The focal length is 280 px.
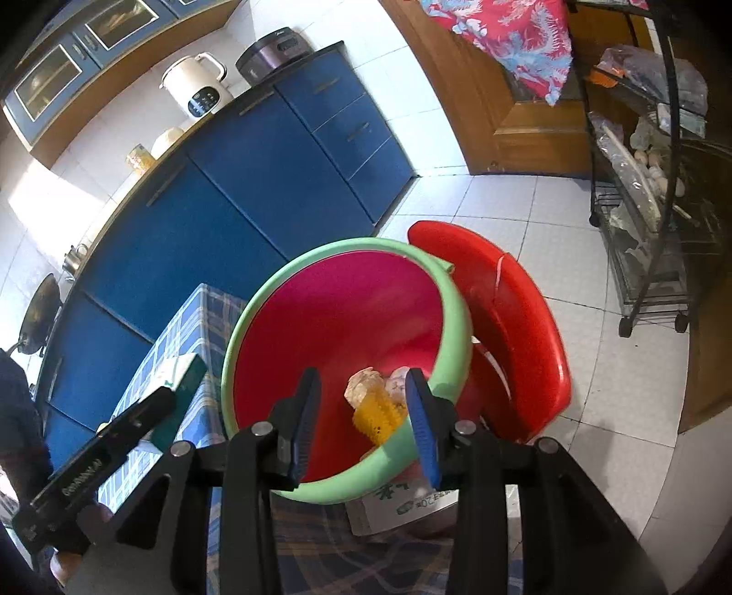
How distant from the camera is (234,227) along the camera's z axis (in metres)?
0.75

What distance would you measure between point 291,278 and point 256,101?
0.75 m

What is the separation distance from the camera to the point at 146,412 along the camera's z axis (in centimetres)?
12.5

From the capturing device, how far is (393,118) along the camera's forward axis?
1056 mm

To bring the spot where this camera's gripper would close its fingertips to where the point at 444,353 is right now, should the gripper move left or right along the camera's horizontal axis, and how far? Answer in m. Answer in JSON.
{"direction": "right", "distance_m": 0.045}

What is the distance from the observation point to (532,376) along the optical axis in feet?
0.67

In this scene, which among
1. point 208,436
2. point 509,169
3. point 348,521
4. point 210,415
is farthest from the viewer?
point 509,169

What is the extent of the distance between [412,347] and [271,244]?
0.64m

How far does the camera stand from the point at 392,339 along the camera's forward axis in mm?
394

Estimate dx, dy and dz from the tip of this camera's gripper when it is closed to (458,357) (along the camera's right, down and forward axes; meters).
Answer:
(0.053, -0.005, 0.023)

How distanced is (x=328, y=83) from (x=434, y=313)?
3.365ft

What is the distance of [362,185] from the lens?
3.513ft

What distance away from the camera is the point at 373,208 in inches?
44.82

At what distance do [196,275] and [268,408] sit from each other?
585 millimetres

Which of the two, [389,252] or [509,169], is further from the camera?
[509,169]

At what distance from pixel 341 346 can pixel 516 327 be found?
0.24 m

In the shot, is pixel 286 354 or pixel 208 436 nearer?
pixel 208 436

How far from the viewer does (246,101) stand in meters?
0.65

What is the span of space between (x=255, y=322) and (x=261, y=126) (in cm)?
73.9

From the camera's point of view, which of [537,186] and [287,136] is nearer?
[287,136]

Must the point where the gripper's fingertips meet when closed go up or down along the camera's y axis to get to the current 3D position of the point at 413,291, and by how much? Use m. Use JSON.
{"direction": "up", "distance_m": 0.048}

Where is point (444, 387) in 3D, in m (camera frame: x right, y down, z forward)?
(0.043, 0.046, 0.143)

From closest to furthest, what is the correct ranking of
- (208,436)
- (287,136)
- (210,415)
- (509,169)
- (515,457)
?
(515,457) < (208,436) < (210,415) < (287,136) < (509,169)

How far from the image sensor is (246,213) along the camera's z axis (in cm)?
76.8

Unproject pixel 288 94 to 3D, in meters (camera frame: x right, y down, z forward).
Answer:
(-0.258, -0.713, 0.738)

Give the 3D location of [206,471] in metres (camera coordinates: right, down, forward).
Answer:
(-0.046, 0.050, 0.062)

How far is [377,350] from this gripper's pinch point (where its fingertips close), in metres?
0.29
